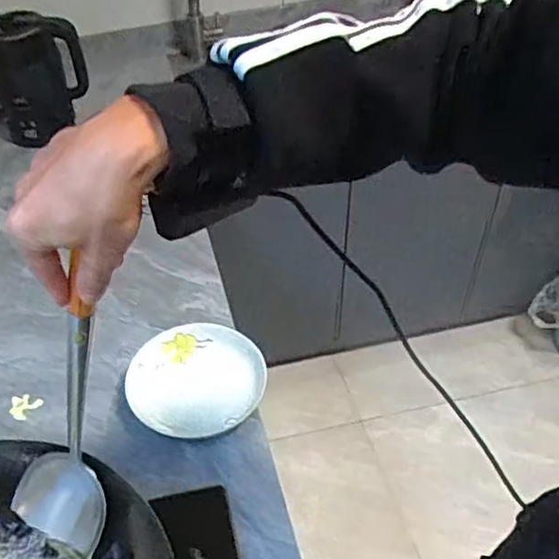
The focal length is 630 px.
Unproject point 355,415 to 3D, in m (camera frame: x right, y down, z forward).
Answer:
(0.191, 0.346, 1.604)

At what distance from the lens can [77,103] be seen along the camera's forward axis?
121.3 cm

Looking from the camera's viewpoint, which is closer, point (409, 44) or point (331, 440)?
point (409, 44)

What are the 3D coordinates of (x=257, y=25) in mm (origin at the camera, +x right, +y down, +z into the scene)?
(-51, -553, 1392)

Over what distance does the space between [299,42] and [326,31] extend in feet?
0.06

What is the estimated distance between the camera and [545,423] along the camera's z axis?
1552 millimetres

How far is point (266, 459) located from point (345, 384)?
2.973ft

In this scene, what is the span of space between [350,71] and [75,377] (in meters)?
0.32

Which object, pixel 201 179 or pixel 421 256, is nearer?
pixel 201 179

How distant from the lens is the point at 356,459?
152.0 cm

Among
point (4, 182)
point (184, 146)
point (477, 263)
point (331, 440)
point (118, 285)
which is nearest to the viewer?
point (184, 146)

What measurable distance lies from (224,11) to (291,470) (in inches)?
41.06

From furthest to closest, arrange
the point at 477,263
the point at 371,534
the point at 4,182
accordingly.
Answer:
the point at 477,263, the point at 371,534, the point at 4,182

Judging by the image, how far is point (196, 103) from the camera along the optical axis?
0.34m

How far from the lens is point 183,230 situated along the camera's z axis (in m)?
0.41

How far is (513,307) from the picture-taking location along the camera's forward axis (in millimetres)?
1817

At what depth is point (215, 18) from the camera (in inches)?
50.35

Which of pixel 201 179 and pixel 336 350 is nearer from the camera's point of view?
pixel 201 179

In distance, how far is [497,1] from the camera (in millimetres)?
383

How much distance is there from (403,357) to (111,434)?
107.4 centimetres

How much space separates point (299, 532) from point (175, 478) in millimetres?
766

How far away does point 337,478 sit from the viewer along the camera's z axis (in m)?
1.48

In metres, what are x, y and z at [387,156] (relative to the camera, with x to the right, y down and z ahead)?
(0.067, -0.077, 0.409)
